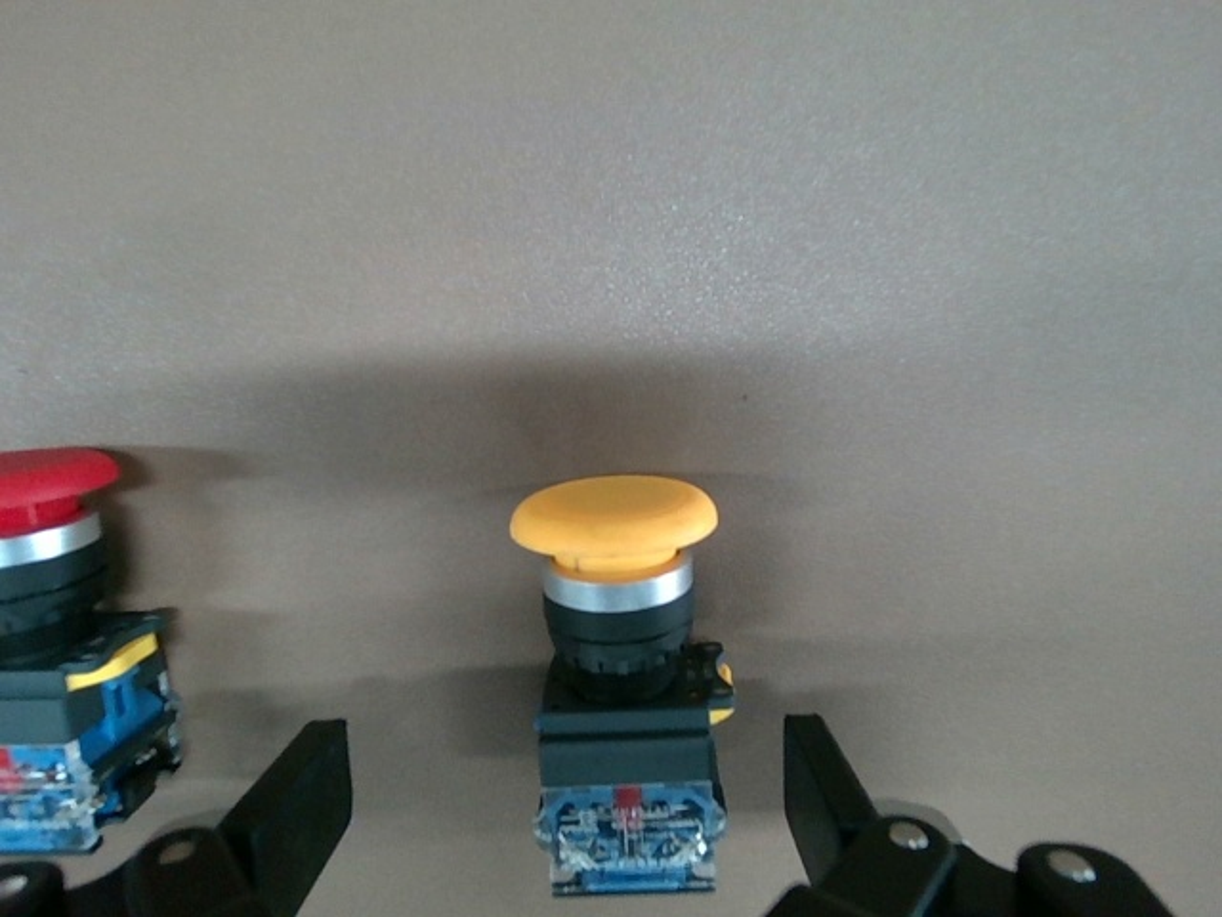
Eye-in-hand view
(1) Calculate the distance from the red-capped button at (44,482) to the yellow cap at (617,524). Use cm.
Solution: 11.2 cm
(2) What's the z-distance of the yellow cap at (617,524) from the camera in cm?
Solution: 13.5 cm
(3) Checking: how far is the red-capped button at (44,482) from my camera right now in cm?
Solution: 14.2 cm
